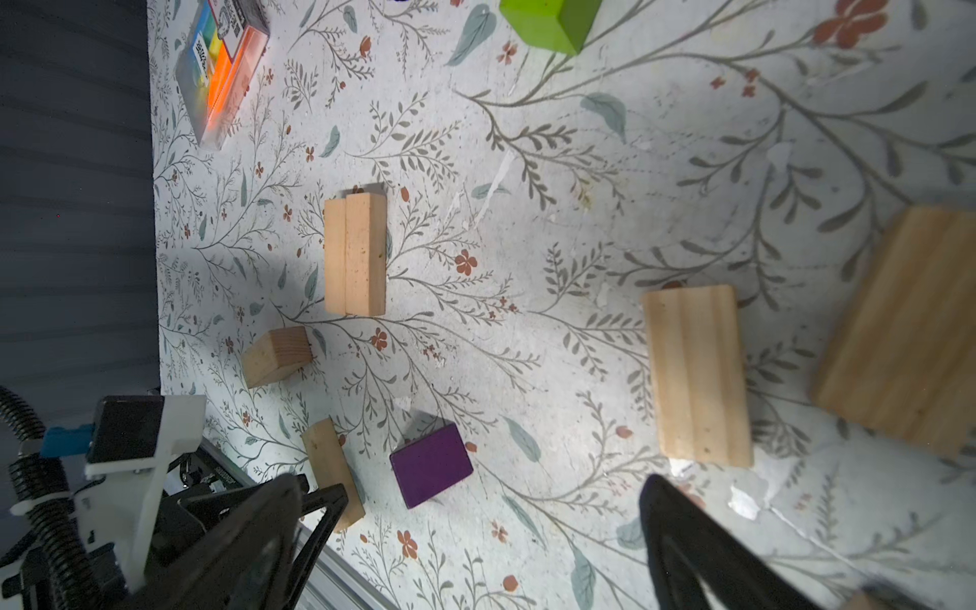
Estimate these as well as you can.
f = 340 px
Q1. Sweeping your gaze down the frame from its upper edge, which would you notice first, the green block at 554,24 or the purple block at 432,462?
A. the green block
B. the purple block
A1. A

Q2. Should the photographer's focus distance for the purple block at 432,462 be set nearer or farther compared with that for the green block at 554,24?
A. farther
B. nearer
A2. A

